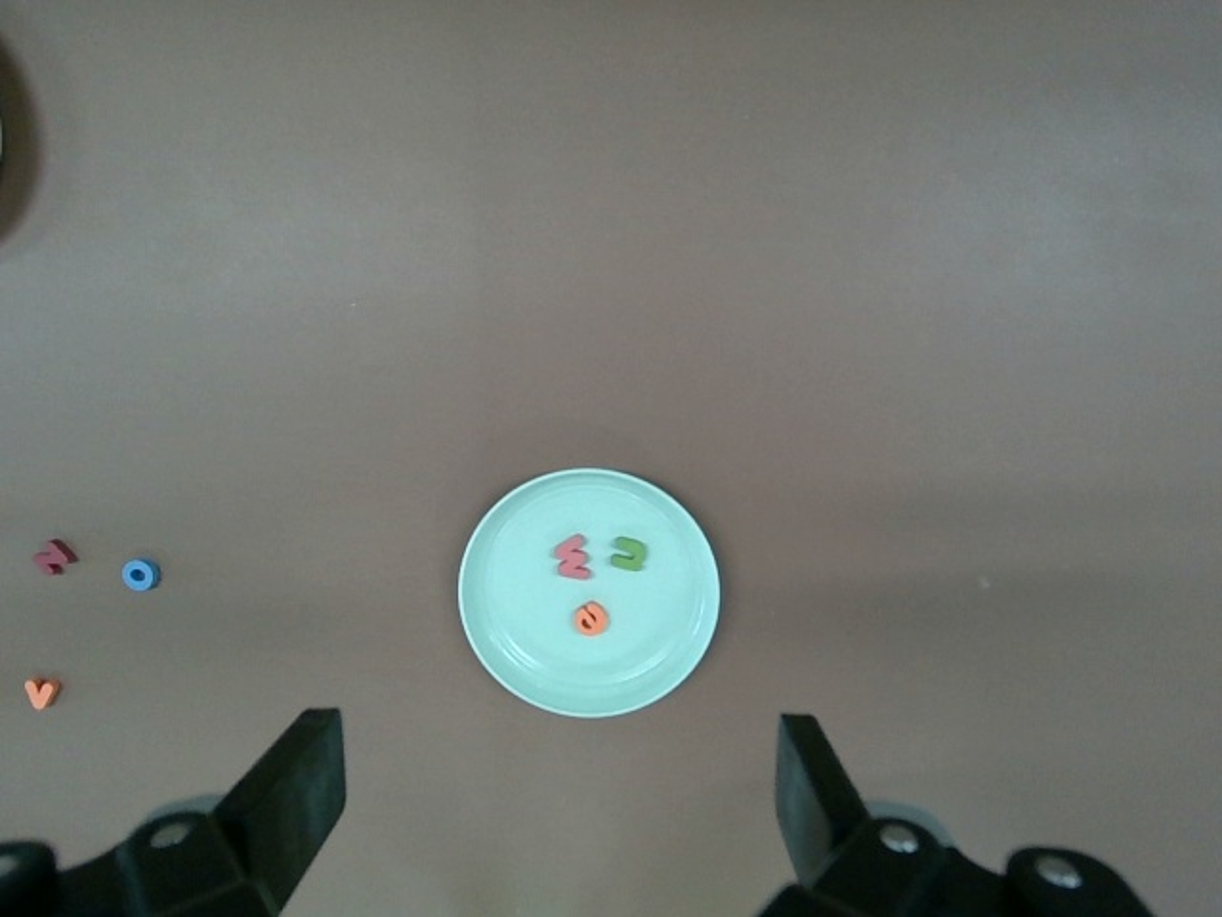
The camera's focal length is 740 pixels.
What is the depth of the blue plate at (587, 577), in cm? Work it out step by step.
True size ~ 19.9 cm
Opposite edges: (459, 592), (718, 592)
Size in the image = 718 - 459 = 259 px
Distance = focal length * true size / size in the image = 740 * 19.9 / 259 = 56.9 cm
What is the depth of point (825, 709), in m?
0.598
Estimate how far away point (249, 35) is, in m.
0.524
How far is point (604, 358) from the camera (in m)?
0.556
